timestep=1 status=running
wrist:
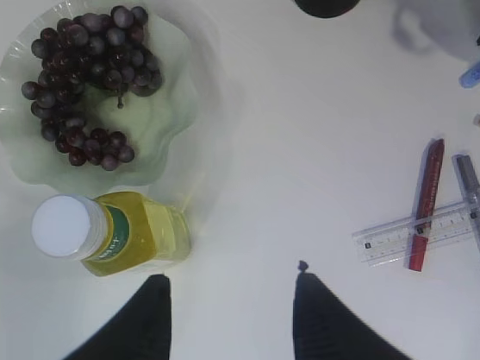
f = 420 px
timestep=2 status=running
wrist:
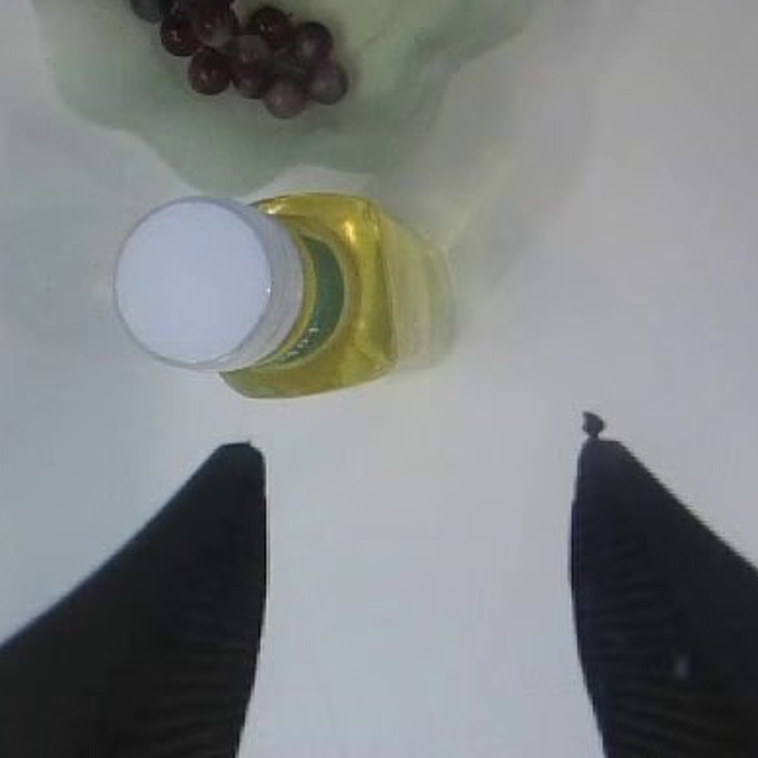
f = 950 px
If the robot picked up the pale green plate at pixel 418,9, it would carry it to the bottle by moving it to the left in the frame.
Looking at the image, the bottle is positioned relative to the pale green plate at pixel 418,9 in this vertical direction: down.
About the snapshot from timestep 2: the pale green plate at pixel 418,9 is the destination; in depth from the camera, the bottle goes farther
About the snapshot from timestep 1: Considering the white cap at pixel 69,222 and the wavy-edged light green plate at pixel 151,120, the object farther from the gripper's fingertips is the wavy-edged light green plate.
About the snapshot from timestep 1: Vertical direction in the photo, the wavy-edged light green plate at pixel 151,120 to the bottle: down.
